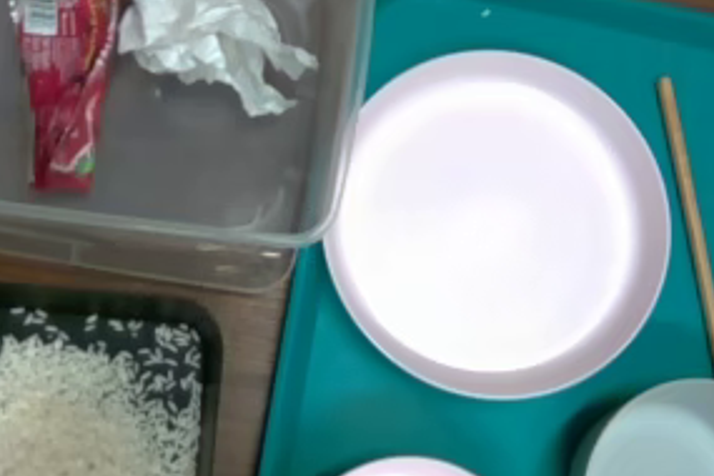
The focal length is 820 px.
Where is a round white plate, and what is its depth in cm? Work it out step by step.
Location: (499, 219)
Edge pixels: (456, 392), (550, 64)
Size in the image = sqrt((550 - 456)^2 + (392 - 64)^2) = 341 px
Actual size ≈ 18.4 cm
Distance from the camera = focal length * actual size / size in the image = 820 * 18.4 / 341 = 44.2 cm
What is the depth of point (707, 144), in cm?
46.3
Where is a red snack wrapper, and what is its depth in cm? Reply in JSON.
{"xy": [63, 81], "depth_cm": 42.7}
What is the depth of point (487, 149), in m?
0.450
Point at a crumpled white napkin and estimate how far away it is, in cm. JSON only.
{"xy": [201, 26], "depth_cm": 39.6}
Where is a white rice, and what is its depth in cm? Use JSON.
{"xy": [63, 467], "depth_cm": 41.9}
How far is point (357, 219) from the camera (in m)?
0.440
